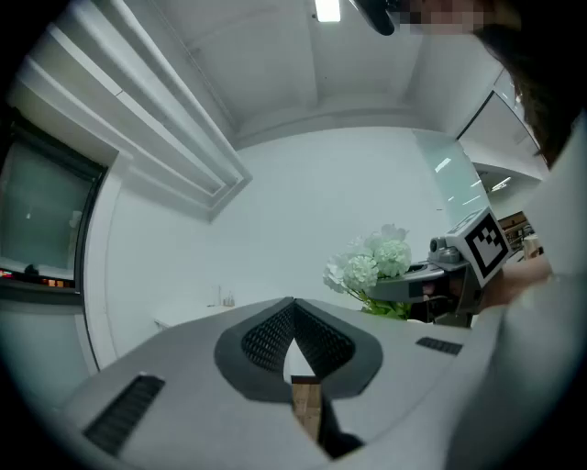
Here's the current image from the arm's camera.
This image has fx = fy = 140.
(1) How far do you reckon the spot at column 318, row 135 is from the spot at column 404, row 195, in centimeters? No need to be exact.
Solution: 108
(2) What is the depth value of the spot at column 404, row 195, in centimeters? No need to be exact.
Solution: 103
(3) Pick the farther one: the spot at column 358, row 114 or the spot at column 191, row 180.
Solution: spot at column 358, row 114
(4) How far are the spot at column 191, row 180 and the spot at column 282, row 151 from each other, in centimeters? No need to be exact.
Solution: 97
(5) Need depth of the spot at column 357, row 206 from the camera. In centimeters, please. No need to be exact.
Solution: 110
